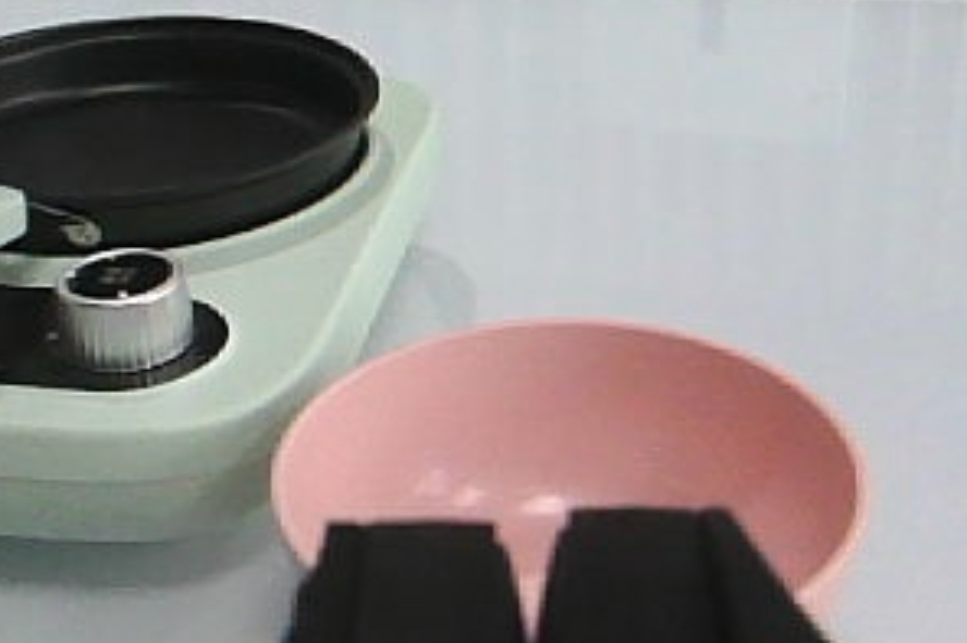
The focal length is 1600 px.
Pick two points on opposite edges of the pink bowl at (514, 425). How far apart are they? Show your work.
Real size ≈ 13.1 cm
Edges: (272, 470), (860, 470)
Size in the image = 860 - 272 = 588 px
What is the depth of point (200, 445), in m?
0.383
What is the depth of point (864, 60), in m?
0.784
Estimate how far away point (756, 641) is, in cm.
9.4
